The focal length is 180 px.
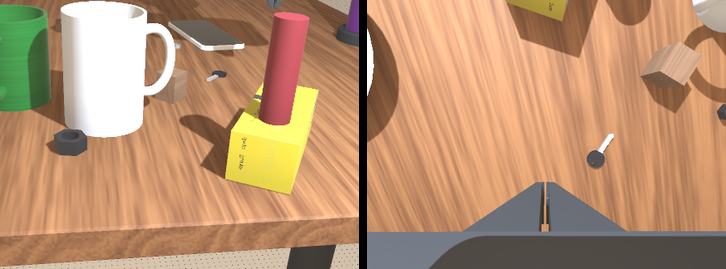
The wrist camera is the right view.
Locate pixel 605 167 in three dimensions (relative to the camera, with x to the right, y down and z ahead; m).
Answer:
(0.066, 0.037, 0.202)

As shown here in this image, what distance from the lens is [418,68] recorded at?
0.181 metres

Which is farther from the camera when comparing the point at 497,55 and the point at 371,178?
the point at 371,178

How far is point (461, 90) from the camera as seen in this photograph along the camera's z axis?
7.31 inches

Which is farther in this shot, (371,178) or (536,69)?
(371,178)

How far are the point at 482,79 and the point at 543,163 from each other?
0.109 m

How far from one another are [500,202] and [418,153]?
0.105 meters

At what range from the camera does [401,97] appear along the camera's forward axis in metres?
0.187

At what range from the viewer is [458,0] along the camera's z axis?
0.559 ft

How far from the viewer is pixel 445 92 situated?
0.186 meters

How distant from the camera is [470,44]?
0.583 ft

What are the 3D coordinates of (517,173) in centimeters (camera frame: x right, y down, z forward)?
(-3.2, 4.4, 20.2)

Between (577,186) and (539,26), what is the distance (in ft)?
0.560

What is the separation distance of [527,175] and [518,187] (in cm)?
1.8

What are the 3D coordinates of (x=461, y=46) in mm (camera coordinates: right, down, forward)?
(-84, -87, 178)

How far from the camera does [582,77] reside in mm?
184

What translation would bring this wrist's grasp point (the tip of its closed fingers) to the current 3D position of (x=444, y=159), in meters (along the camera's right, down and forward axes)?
(-0.112, -0.005, 0.096)

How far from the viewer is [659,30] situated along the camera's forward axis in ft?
0.577

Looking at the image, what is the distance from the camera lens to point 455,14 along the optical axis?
0.173 meters

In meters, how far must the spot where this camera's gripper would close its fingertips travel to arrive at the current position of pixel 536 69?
0.127

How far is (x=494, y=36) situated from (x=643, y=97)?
16.2 centimetres

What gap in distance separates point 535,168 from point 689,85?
0.182 m
